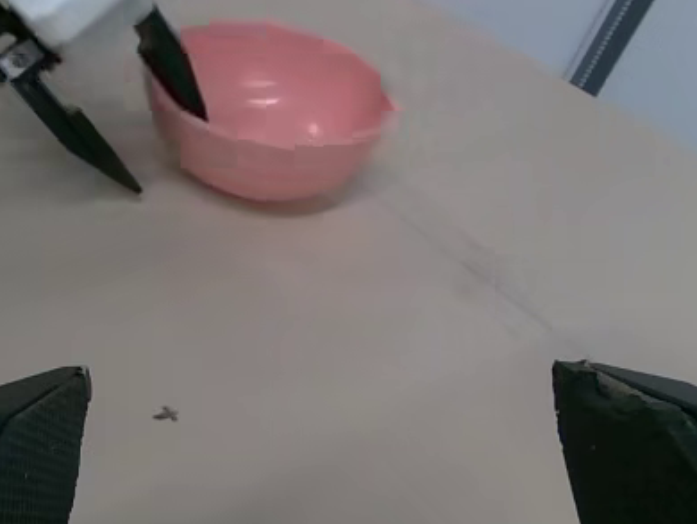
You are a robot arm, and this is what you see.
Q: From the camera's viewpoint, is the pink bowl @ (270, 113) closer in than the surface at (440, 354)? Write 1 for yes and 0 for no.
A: 0
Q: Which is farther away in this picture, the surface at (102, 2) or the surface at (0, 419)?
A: The surface at (102, 2).
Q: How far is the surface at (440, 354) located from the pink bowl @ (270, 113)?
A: 18.4 cm.
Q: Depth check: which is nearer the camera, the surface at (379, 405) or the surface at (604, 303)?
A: The surface at (379, 405).
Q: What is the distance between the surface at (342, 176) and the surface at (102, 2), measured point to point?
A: 15.3 cm.
